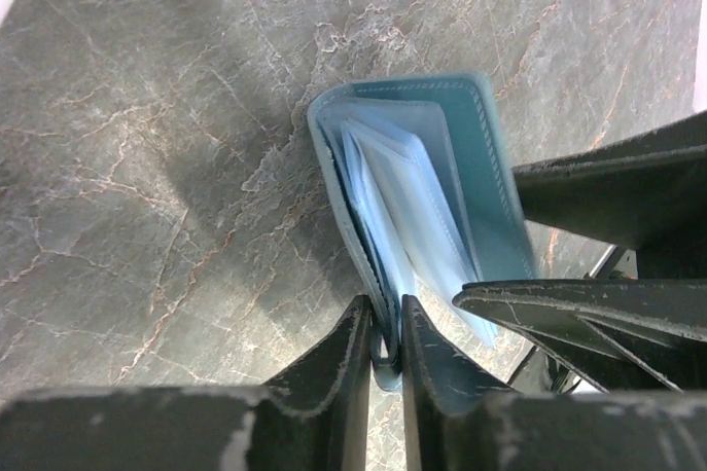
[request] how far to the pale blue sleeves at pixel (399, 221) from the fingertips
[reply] I'd put it at 0.028 metres.
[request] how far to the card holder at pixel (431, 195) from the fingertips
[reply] I'd put it at 0.040 metres.
